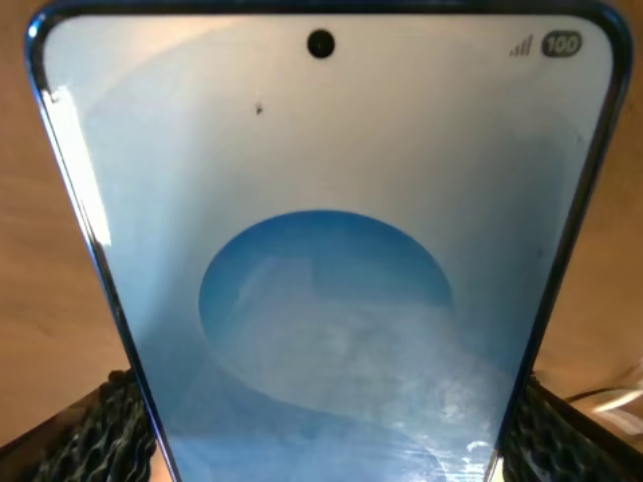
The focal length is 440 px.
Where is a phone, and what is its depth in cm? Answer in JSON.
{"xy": [330, 155], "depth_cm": 6.4}
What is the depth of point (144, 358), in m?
0.082
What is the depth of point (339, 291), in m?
0.075
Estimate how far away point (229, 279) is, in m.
0.074
